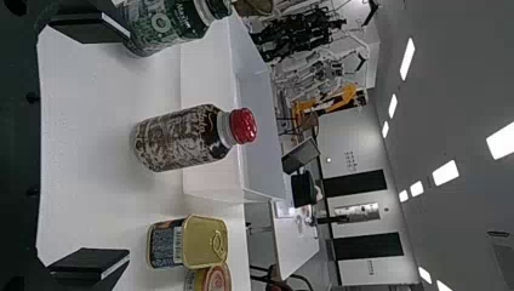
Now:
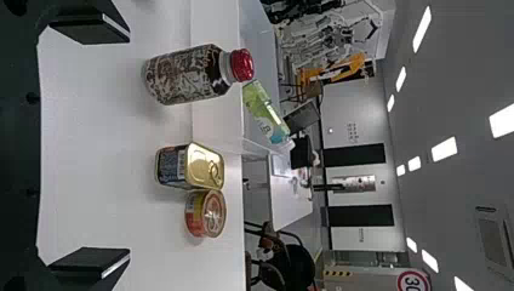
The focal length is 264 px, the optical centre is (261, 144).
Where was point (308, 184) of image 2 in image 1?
[313, 222]
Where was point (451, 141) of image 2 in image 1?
[451, 164]
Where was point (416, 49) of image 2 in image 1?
[404, 77]
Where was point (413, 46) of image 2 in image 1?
[401, 75]
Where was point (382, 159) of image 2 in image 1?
[383, 185]
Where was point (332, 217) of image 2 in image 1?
[338, 250]
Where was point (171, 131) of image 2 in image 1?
[165, 199]
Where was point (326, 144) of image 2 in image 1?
[326, 175]
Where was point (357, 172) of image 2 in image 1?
[359, 201]
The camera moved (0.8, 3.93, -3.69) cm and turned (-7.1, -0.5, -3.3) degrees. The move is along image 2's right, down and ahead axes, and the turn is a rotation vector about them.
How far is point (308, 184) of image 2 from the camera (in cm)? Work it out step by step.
Match in image 1: (313, 222)
Lens distortion: small
With the camera's turn undone = (313, 222) rotated by (7.1, 0.5, 3.3) degrees = (310, 190)
Shift in y = 190 - 184 = 6 px, too small to triangulate
Estimated depth ≈ 195.9 cm
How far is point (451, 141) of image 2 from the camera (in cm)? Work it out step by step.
Match in image 1: (451, 164)
Lens distortion: small
With the camera's turn undone = (451, 164) rotated by (7.1, 0.5, 3.3) degrees = (453, 142)
Shift in x = 453 - 451 = 2 px, too small to triangulate
Estimated depth ≈ 430.3 cm
